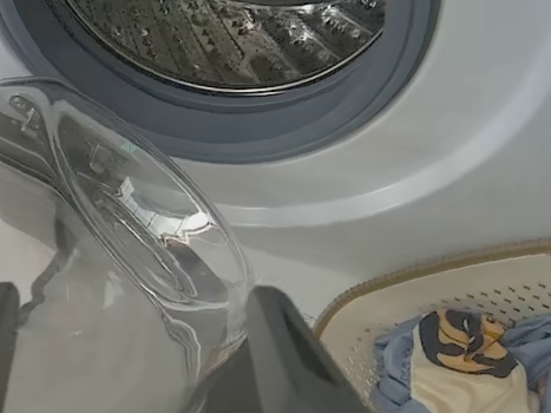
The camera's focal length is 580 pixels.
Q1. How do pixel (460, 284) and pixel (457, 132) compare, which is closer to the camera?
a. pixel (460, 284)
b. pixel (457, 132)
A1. b. pixel (457, 132)

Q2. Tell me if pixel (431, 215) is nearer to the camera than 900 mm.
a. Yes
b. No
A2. a. Yes

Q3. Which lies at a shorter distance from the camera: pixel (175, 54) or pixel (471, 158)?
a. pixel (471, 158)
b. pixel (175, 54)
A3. a. pixel (471, 158)

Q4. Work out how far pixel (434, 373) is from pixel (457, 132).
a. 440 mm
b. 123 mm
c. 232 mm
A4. c. 232 mm

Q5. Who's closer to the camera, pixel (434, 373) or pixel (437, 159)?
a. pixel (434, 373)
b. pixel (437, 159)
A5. b. pixel (437, 159)

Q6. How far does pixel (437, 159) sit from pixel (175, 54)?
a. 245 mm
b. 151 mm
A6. a. 245 mm

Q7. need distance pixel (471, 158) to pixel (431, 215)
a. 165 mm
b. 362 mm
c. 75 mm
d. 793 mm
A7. c. 75 mm

